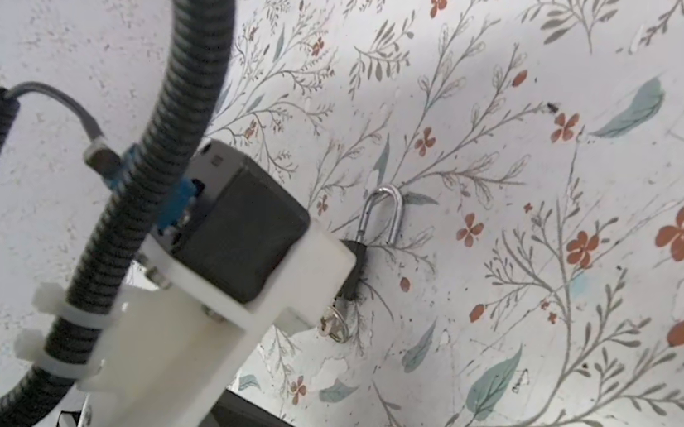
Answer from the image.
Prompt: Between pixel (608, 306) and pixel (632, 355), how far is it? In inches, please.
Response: 0.7 inches

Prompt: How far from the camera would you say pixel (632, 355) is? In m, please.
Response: 0.155 metres

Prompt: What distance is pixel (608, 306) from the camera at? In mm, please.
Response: 168 millimetres

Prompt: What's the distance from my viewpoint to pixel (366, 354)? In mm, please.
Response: 263 millimetres

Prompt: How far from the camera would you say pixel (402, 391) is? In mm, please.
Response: 234 millimetres

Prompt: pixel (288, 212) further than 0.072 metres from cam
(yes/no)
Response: yes

